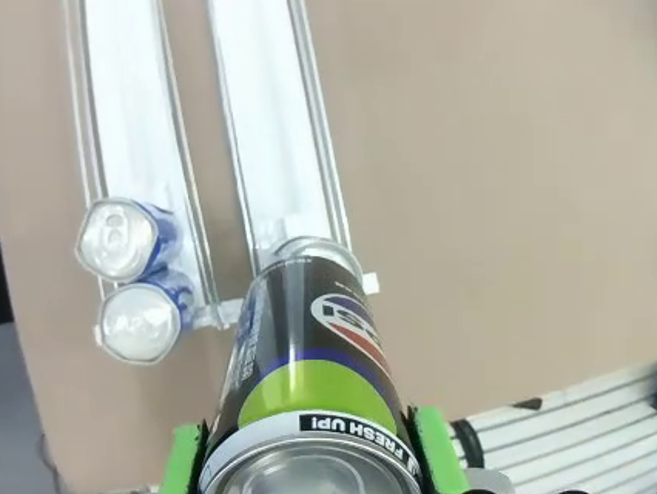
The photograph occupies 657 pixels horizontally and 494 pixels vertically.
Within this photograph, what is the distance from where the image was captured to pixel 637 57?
1.734ft

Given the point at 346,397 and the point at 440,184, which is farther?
the point at 440,184

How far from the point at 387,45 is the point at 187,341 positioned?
12.66 inches

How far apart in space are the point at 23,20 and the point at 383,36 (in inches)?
13.30

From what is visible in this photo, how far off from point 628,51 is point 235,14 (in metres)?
0.414

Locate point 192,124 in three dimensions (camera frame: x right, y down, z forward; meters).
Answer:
(-0.117, -0.107, 0.465)

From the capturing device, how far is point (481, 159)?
19.78 inches

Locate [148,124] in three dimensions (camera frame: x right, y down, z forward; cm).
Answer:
(-15.3, -10.7, 45.6)

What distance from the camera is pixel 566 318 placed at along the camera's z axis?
517 mm

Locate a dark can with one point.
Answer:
(310,355)

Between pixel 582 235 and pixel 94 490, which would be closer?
pixel 94 490

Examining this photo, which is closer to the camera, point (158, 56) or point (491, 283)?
point (158, 56)

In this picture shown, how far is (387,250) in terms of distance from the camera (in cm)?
49.0

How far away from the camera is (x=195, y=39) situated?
464 millimetres

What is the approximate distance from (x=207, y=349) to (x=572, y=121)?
16.33 inches

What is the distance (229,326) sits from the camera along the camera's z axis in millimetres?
466

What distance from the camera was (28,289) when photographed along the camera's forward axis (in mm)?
446

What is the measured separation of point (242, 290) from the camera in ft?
1.540
